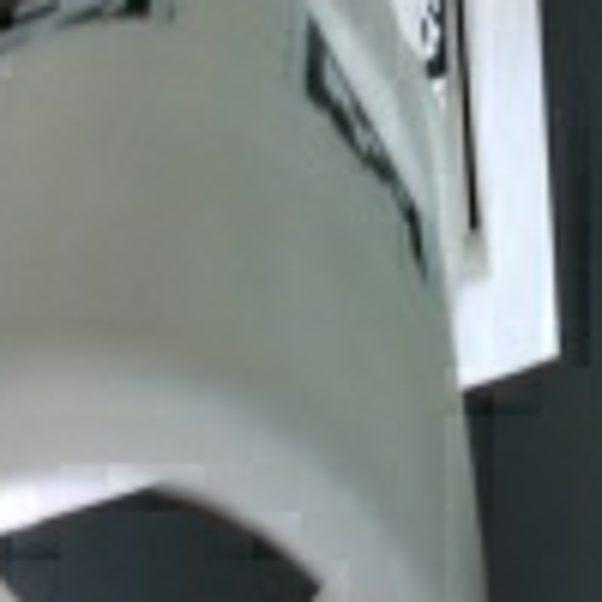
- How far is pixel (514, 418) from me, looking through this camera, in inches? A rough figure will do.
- approximately 13 in
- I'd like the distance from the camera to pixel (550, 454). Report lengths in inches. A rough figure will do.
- approximately 14 in
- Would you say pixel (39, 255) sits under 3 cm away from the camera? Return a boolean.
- false
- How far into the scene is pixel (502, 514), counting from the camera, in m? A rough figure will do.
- approximately 0.35 m
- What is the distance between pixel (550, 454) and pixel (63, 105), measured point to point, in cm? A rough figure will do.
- approximately 29 cm
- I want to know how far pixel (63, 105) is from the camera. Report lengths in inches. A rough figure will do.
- approximately 3 in
